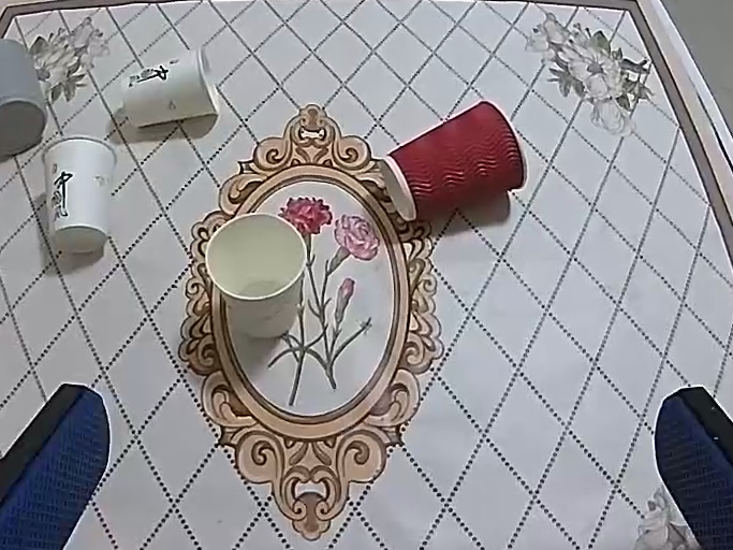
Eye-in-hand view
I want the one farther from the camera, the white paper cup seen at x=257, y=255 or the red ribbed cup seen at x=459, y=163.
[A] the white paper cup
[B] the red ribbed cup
B
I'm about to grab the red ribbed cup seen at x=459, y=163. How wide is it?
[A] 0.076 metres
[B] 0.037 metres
A
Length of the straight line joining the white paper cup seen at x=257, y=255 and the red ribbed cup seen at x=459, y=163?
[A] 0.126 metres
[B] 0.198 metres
B
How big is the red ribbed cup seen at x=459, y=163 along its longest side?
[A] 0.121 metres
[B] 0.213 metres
A
